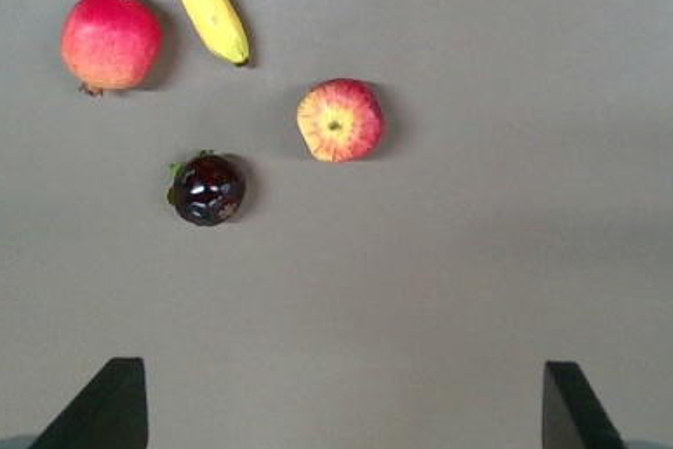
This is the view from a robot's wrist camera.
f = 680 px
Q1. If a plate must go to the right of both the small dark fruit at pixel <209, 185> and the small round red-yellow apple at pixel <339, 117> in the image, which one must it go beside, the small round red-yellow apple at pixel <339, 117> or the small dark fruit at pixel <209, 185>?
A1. the small round red-yellow apple

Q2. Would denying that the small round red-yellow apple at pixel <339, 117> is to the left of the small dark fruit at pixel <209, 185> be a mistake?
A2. no

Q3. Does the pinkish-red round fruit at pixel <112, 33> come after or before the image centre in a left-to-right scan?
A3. before

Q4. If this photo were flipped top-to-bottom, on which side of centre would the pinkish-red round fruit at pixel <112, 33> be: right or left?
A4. left

